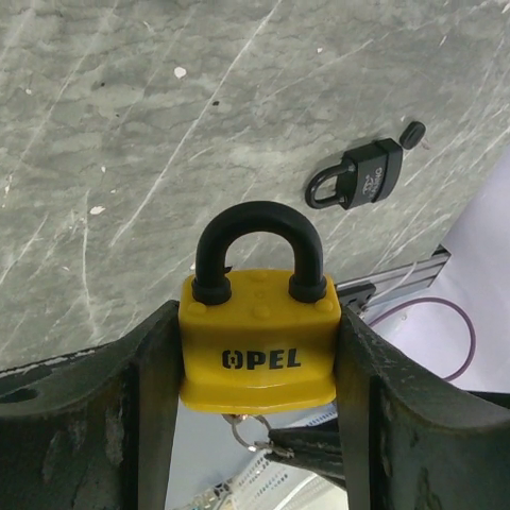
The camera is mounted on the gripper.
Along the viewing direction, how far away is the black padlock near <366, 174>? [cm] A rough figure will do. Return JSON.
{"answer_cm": 38}
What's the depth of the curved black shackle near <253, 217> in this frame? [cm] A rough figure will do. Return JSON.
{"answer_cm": 11}
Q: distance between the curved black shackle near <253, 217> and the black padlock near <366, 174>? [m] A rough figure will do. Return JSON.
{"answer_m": 0.28}
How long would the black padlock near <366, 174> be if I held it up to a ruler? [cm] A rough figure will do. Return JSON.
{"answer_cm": 9}
